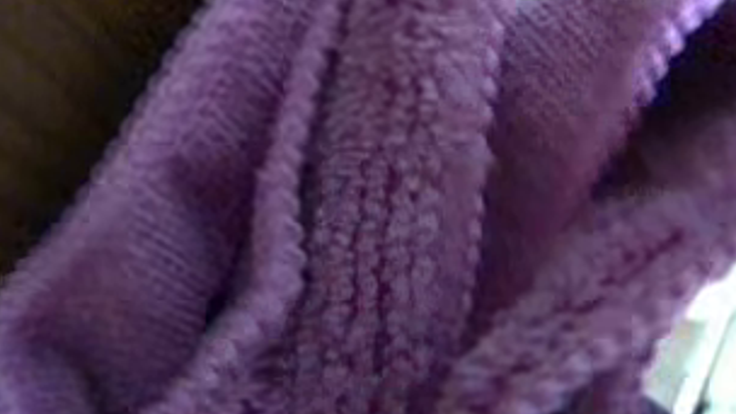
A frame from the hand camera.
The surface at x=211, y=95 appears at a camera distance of 0.078 metres.
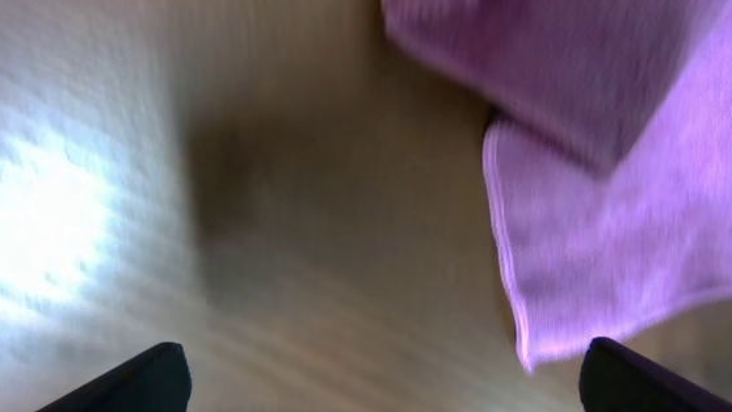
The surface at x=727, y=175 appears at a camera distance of 0.193 metres.
